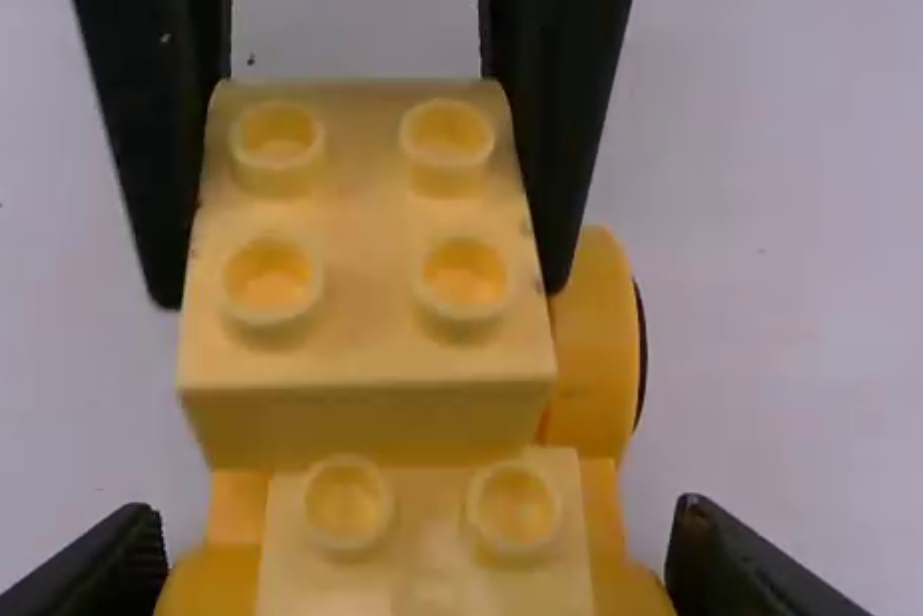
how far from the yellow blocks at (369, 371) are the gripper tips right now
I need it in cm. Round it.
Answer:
Measured at the fingertips, my distance to the yellow blocks at (369, 371) is 4 cm.
